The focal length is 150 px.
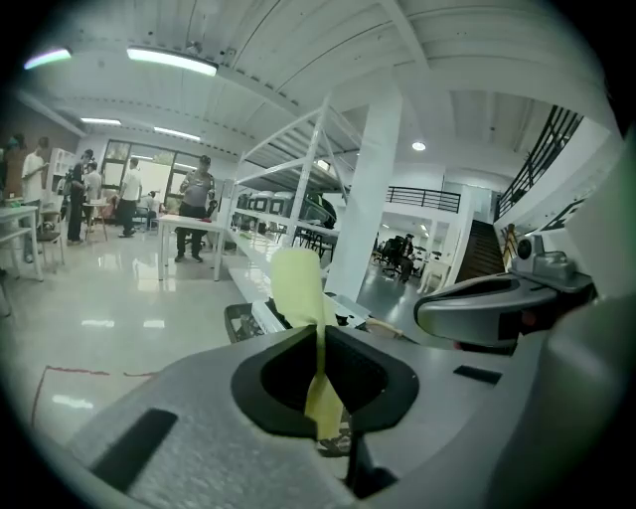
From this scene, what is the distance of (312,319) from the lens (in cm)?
10.6

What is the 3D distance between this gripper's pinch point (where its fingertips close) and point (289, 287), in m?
0.039

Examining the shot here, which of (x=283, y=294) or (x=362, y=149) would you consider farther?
(x=362, y=149)

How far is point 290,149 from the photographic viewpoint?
158.8 cm

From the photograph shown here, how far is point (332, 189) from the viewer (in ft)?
4.872

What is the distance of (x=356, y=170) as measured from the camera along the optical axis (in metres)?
1.146

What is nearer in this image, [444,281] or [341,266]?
[341,266]

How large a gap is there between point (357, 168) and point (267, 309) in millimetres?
1222

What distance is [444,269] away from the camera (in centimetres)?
242.4

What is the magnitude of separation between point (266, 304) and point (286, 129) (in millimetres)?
1483

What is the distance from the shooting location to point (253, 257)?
137.8cm

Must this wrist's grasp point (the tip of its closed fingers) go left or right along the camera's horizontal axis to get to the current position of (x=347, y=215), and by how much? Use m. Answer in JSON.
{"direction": "right", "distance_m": 0.239}

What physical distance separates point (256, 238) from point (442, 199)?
21.221 feet

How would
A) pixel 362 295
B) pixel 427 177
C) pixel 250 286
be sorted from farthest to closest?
pixel 427 177 → pixel 362 295 → pixel 250 286

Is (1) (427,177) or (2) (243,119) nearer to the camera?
(2) (243,119)

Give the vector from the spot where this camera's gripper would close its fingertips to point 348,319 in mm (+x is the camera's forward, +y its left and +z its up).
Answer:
(411, -108, -201)

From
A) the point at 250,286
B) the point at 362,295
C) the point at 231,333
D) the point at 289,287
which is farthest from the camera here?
the point at 362,295

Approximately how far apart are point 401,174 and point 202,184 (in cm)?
686.9

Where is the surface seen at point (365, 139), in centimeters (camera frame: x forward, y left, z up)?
(109.7, -41.9, 97.3)

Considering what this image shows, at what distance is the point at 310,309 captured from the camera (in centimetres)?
10.9

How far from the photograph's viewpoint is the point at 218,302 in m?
1.425

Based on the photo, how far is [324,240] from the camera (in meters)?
2.739

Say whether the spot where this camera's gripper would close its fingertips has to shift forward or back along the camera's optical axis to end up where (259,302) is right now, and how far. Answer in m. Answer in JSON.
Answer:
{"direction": "forward", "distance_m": 0.382}

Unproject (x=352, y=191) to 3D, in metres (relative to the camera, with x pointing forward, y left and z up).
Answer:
(1.168, -0.290, 0.492)

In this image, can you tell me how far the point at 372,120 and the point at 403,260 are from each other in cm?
317.7

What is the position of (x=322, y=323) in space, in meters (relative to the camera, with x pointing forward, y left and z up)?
(0.103, -0.004, -0.053)

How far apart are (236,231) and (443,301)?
2.582 meters
